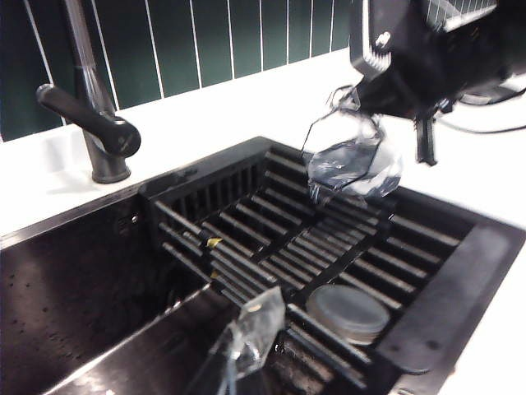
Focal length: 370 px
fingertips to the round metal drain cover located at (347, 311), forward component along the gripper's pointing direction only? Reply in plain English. Depth-wise, along the approach, the round metal drain cover located at (347, 311) lies in front of the fingers by 20.0 cm.
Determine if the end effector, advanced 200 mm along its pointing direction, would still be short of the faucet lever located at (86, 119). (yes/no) Yes.
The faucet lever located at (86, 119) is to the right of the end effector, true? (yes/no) No.
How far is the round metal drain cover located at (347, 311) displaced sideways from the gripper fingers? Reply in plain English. Lining my fingers up with the round metal drain cover located at (347, 311) takes a sideways move of 8.2 cm to the right.
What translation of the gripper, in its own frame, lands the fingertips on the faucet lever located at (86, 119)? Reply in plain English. In the end effector's own frame, reaching the faucet lever located at (86, 119) takes a move of 18.0 cm to the left, 3.6 cm down and 30.6 cm forward.
